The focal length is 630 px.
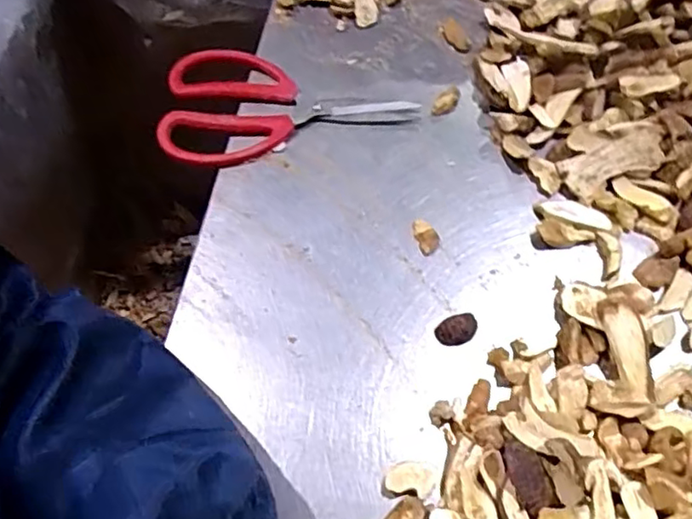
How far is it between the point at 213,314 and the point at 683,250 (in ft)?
1.022

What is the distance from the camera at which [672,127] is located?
0.427 meters

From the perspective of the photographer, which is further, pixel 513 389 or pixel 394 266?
pixel 394 266

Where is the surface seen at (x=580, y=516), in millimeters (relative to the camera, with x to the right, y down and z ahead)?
(120, 131, 316)

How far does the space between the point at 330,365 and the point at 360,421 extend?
4.0 centimetres

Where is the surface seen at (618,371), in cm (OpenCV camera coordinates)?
(16.5, 6.7, 37.1)

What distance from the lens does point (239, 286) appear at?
0.417m

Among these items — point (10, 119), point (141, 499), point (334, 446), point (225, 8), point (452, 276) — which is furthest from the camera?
point (225, 8)

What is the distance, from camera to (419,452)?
0.357 metres

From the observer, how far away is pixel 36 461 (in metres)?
0.295

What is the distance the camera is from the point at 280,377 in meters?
0.388

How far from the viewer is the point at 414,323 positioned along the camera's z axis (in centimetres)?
40.1

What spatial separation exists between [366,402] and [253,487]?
0.093 meters

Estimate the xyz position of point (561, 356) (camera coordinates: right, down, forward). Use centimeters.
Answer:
(13.1, 5.9, 37.4)

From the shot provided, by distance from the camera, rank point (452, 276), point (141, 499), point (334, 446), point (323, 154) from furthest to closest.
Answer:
point (323, 154) > point (452, 276) > point (334, 446) > point (141, 499)

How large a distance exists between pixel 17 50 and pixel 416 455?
529 millimetres

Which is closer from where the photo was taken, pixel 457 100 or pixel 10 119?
pixel 457 100

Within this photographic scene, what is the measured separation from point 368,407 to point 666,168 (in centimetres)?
26.6

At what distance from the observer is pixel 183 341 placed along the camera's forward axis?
1.311 feet

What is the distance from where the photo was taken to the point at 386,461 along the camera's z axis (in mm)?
357

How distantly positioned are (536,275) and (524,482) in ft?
0.471

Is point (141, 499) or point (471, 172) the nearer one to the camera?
point (141, 499)

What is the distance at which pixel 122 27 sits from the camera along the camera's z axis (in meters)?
0.757
